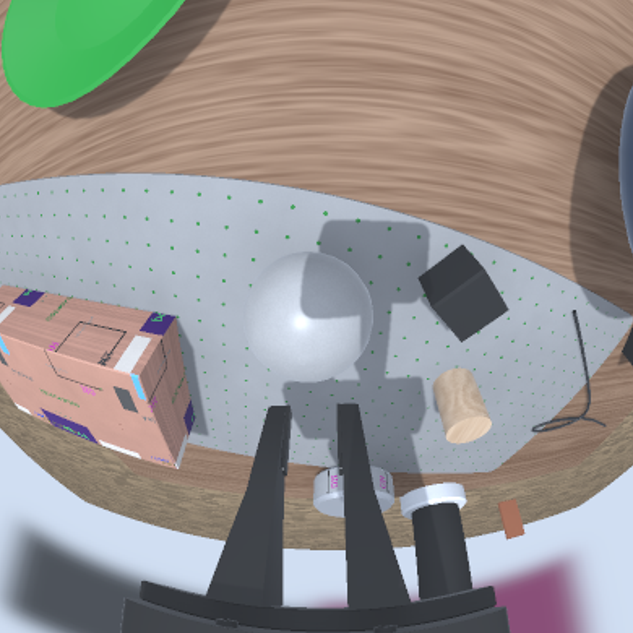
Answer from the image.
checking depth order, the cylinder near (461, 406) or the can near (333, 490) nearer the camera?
cylinder
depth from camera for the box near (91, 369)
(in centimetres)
12.9
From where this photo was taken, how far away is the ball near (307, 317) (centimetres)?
10.3
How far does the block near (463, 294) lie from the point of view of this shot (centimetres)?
11.8
